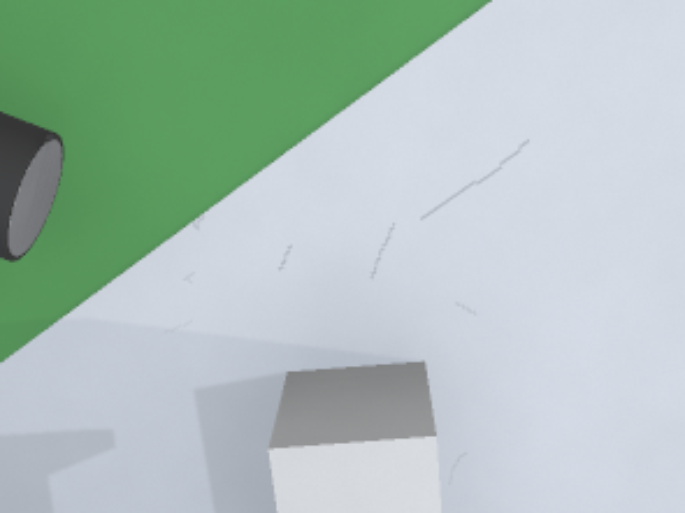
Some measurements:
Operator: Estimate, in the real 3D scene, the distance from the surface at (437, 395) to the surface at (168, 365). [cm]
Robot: around 8 cm
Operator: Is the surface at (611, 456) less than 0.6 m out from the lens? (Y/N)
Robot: Y
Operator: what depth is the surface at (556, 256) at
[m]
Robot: around 0.23 m
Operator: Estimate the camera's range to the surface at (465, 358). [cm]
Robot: around 24 cm
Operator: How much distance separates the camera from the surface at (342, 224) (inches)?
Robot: around 9 in
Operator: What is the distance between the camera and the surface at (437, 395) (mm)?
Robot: around 245 mm
